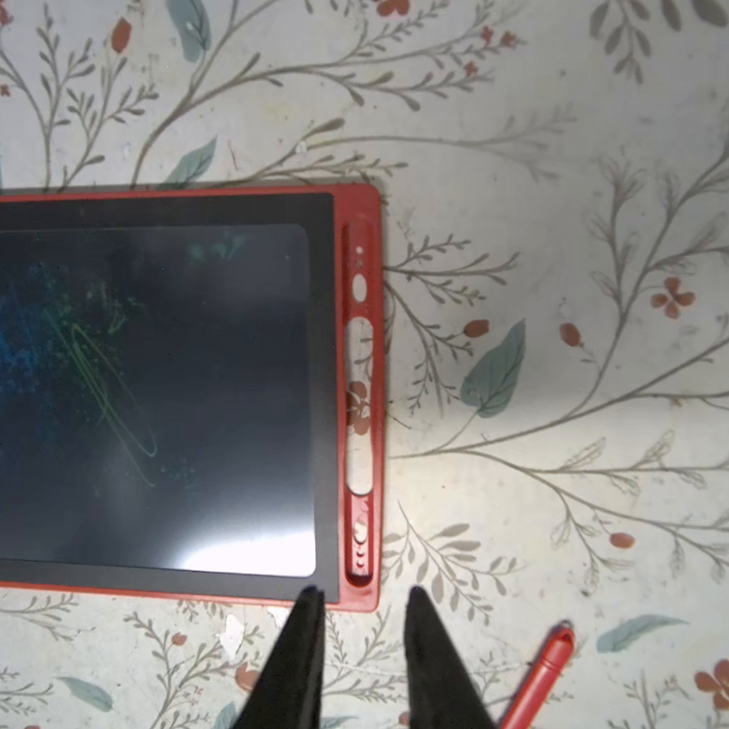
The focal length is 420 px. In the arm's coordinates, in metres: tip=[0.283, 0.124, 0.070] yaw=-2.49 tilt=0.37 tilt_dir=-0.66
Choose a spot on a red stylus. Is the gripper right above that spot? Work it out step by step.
Red stylus: pixel (539, 679)
Where the gripper would land: (386, 499)
Error right in the image ≈ 0.058 m
Error up in the image ≈ -0.062 m
Image right, in the arm's axes = (cos(yaw), sin(yaw)) = (cos(-2.49), sin(-2.49)) = (-0.795, -0.606)
Image up, in the arm's axes = (-sin(yaw), cos(yaw)) = (0.606, -0.795)
Move = error right × image right + error up × image up = 0.058 × (-0.795, -0.606) + (-0.062) × (0.606, -0.795) = (-0.084, 0.014) m
New position = tip + move = (0.283, 0.124) + (-0.084, 0.014) = (0.199, 0.138) m
Distance to move = √((-0.084)² + 0.014²) = 0.085 m
Lined up (within 0.02 m)? 0.085 ≥ 0.02, so no
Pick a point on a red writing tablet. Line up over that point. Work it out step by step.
Red writing tablet: pixel (84, 391)
Where the gripper would land: (386, 499)
Error right in the image ≈ -0.115 m
Error up in the image ≈ 0.035 m
Image right, in the arm's axes = (cos(yaw), sin(yaw)) = (cos(-2.49), sin(-2.49)) = (-0.795, -0.606)
Image up, in the arm's axes = (-sin(yaw), cos(yaw)) = (0.606, -0.795)
Move = error right × image right + error up × image up = -0.115 × (-0.795, -0.606) + 0.035 × (0.606, -0.795) = (0.113, 0.042) m
New position = tip + move = (0.283, 0.124) + (0.113, 0.042) = (0.396, 0.166) m
Distance to move = √(0.113² + 0.042²) = 0.121 m
Lined up before the move (within 0.02 m)? 0.121 ≥ 0.02, so no
